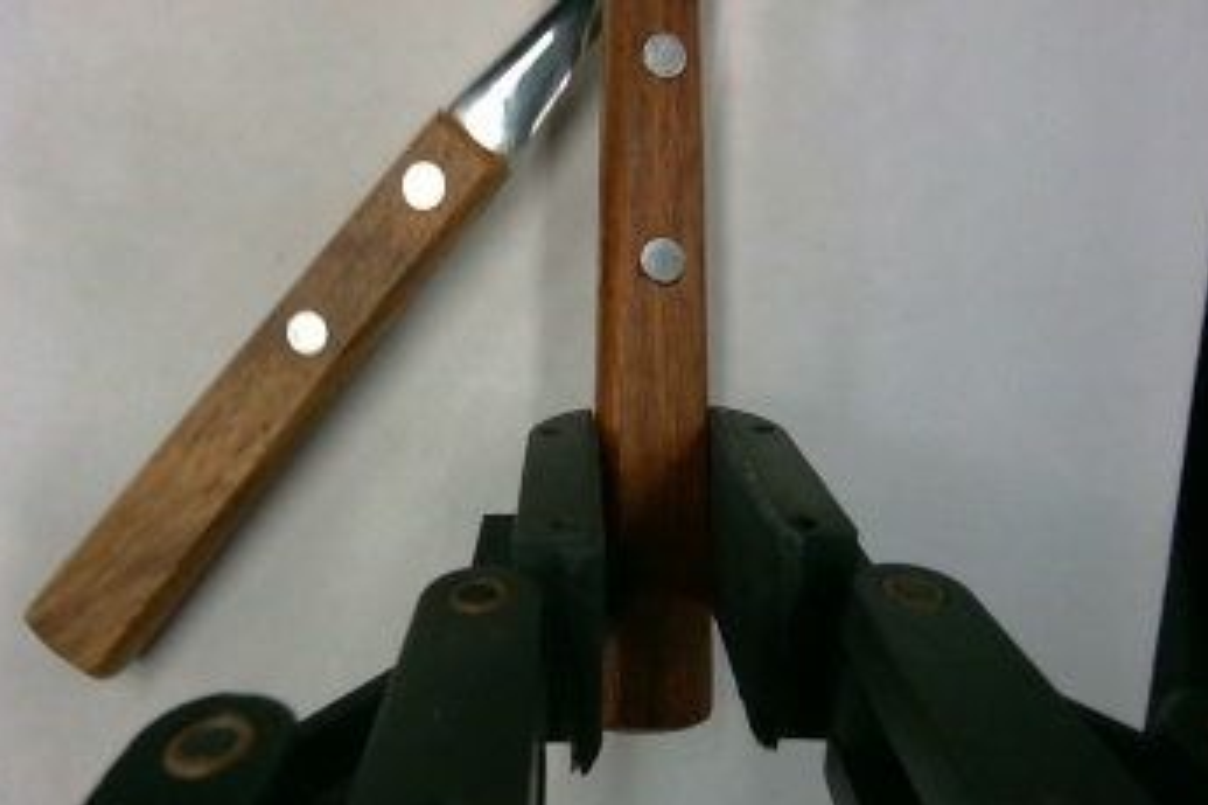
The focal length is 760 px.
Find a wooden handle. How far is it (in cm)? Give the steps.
Pixel: (110, 596)
Edges: (62, 656), (480, 149)
Span in pixels = sqrt((480 - 62)^2 + (656 - 149)^2) = 657 px
Real span ≈ 9.5 cm
Distance = focal length * real span / span in pixels = 760 * 9.5 / 657 = 11.0 cm
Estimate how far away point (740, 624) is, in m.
0.078
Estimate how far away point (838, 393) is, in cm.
11.5
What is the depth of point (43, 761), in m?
0.119
